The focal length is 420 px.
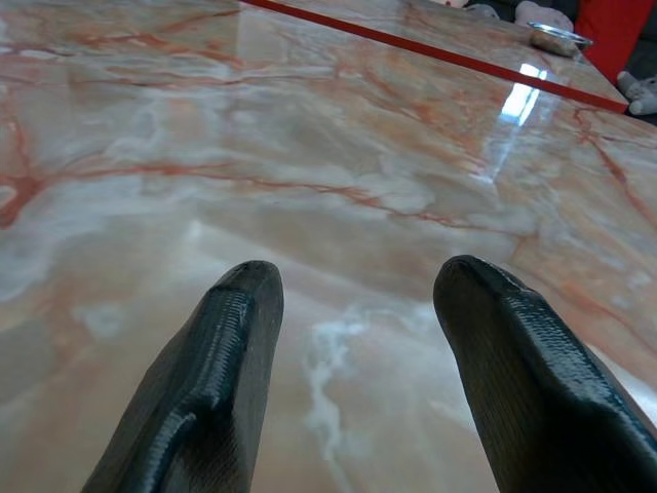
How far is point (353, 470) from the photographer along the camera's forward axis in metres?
0.146

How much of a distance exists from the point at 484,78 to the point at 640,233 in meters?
0.440

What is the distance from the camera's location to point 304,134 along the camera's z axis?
361 mm

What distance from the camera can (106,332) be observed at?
169 mm

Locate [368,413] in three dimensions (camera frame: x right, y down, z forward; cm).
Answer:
(1.3, 6.6, 16.5)

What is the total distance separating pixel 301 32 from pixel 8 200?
1.893ft

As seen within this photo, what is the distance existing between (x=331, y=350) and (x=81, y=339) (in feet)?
0.330

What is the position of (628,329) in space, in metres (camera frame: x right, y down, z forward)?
(0.169, 0.048, 0.241)

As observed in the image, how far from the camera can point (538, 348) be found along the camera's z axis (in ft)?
0.209

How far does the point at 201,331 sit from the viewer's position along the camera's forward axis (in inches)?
2.61

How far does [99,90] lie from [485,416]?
387 millimetres

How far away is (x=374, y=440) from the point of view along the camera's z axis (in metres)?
0.157

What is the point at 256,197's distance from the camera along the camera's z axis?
0.268m

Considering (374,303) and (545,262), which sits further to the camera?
(545,262)

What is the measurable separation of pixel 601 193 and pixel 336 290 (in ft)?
1.047

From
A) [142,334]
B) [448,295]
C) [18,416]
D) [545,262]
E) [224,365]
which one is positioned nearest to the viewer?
[224,365]

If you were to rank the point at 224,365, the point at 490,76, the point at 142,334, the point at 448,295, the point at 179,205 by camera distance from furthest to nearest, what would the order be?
the point at 490,76
the point at 179,205
the point at 142,334
the point at 448,295
the point at 224,365

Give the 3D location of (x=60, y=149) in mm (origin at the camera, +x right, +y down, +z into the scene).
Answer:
(-176, -62, 268)

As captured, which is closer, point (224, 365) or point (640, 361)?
point (224, 365)

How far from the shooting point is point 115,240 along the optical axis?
0.696 ft

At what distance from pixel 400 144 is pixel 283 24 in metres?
0.449

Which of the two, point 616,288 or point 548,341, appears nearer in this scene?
point 548,341

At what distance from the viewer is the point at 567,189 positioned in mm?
389
